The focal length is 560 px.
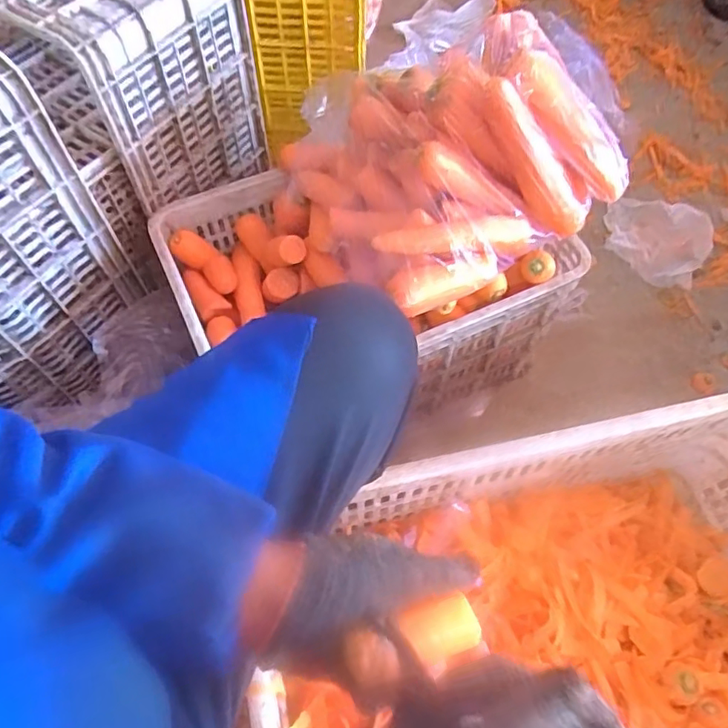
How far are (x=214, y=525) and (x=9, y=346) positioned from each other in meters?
0.57

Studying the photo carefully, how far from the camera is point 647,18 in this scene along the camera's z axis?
57.97 inches

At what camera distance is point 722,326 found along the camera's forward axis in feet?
3.46

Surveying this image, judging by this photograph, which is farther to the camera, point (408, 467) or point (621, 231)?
point (621, 231)

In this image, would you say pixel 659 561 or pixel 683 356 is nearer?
pixel 659 561

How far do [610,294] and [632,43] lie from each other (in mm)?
812

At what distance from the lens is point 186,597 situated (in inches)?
10.86

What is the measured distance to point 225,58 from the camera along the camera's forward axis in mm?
797

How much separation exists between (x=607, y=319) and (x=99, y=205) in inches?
33.80

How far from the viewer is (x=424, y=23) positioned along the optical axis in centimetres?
143.6

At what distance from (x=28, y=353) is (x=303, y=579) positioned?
0.62 m

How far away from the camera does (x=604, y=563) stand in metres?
0.67

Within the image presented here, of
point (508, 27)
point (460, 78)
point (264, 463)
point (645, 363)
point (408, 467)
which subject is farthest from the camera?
point (645, 363)

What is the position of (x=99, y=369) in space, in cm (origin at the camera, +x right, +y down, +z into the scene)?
(-39.1, 0.9, 83.9)

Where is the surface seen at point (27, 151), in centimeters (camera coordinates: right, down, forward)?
(-36.5, -23.0, 62.8)

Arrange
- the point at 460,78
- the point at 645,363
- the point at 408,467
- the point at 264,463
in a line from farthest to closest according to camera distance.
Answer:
the point at 645,363 → the point at 460,78 → the point at 408,467 → the point at 264,463

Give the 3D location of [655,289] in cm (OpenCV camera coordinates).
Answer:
(55.9, -14.1, 107.7)

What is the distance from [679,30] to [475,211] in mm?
1201

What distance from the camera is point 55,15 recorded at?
634mm

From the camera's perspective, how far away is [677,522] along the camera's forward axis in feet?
2.40

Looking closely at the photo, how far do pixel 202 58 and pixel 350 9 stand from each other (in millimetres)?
285

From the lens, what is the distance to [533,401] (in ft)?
3.16

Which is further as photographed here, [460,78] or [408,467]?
[460,78]
